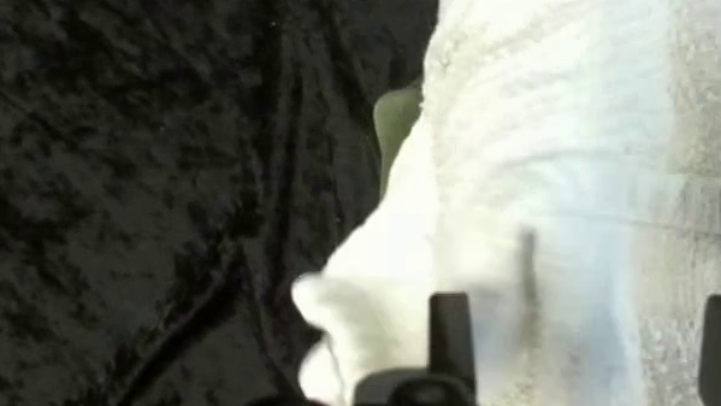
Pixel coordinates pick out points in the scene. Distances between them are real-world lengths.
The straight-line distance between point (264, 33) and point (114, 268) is twelve centimetres.
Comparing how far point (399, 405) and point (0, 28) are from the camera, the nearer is point (399, 405).
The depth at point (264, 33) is thirty-four centimetres.
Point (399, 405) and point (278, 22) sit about twenty-four centimetres from each other.
